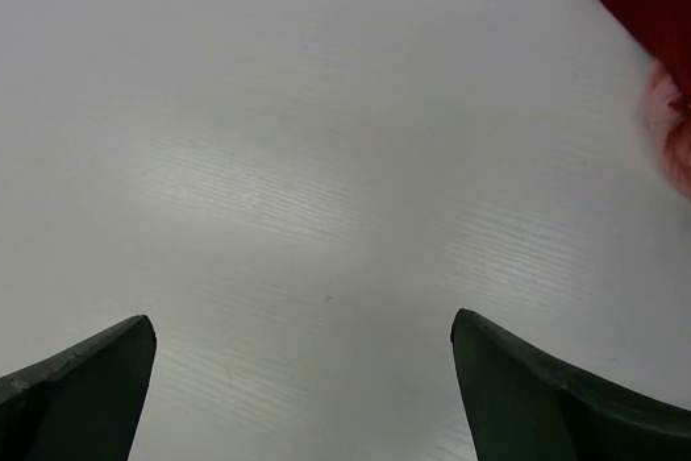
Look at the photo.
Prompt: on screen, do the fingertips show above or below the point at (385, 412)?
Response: above

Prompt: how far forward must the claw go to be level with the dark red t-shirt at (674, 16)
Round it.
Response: 0.19 m

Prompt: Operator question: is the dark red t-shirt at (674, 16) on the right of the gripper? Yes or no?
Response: yes

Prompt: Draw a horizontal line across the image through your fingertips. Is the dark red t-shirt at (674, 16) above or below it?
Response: above

